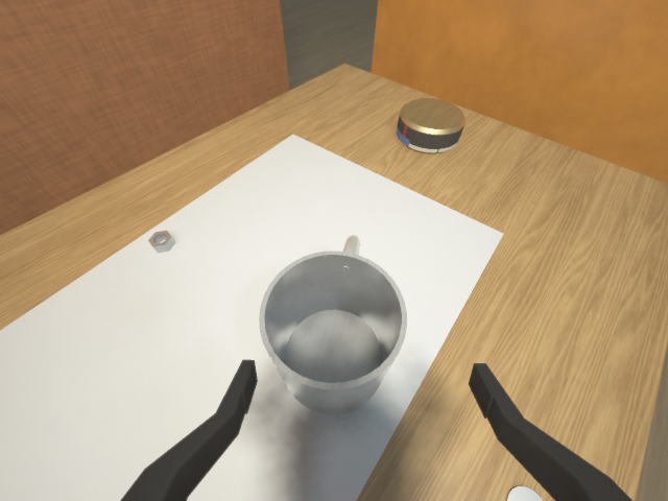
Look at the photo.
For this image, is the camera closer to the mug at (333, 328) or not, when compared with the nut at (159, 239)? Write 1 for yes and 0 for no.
1

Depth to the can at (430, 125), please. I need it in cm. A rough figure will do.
Approx. 36 cm.

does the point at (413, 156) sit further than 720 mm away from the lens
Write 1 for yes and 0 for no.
0

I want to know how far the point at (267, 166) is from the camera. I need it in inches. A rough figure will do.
Approx. 15 in.

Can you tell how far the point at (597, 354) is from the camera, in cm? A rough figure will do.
Approx. 23 cm.

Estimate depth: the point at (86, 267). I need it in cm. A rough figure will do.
Approx. 28 cm.

